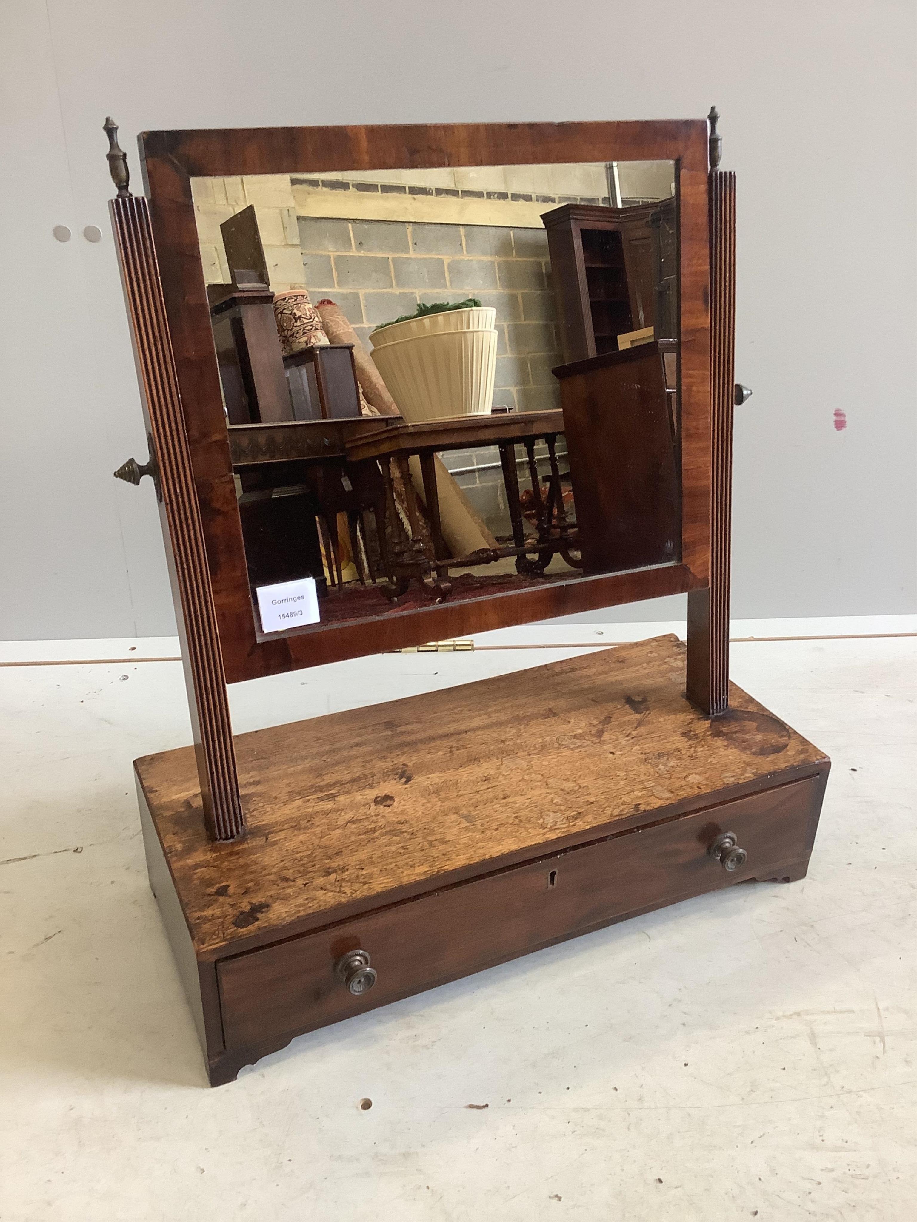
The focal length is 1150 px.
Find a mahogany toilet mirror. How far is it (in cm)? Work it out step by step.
Position in the image: (428, 499)
Opposite edges: (347, 1012), (472, 125)
Span in pixels = sqrt((472 - 347)**2 + (1012 - 125)**2) = 896 px
Real span ~ 61.9 cm
Depth = focal length * real span / span in pixels = 1150 * 61.9 / 896 = 79.4 cm
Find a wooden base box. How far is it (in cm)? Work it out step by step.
Position in the image: (464, 837)
Opposite edges: (165, 920), (811, 744)
Span in pixels = sqrt((811 - 165)**2 + (920 - 744)**2) = 670 px
Real span ~ 47.9 cm
Depth = focal length * real span / span in pixels = 1150 * 47.9 / 670 = 82.2 cm
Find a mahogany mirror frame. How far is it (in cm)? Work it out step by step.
Position in the image: (208, 439)
Opposite edges: (135, 468), (731, 316)
Span in pixels = sqrt((731 - 135)**2 + (468 - 316)**2) = 615 px
Real span ~ 40.9 cm
Depth = focal length * real span / span in pixels = 1150 * 40.9 / 615 = 76.5 cm
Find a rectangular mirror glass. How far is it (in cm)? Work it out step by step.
Position in the image: (445, 382)
Opposite edges: (229, 433), (676, 323)
Span in pixels = sqrt((676 - 229)**2 + (433 - 323)**2) = 460 px
Real span ~ 32.0 cm
Depth = focal length * real span / span in pixels = 1150 * 32.0 / 460 = 80.0 cm
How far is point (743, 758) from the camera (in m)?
0.86
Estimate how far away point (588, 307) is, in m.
0.81
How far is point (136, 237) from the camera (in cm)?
68.5
